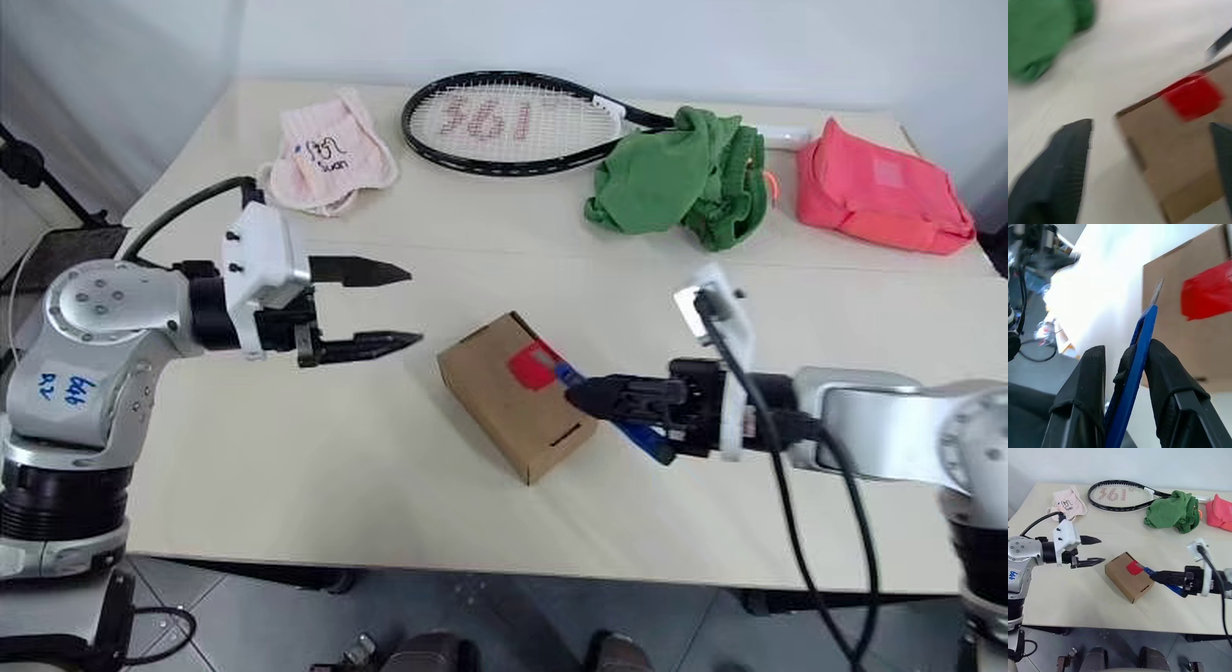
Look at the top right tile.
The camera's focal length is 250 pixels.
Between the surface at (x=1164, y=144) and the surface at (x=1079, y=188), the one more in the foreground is the surface at (x=1079, y=188).
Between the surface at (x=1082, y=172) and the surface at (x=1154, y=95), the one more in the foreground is the surface at (x=1082, y=172).
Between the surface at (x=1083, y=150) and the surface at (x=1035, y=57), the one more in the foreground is the surface at (x=1083, y=150).
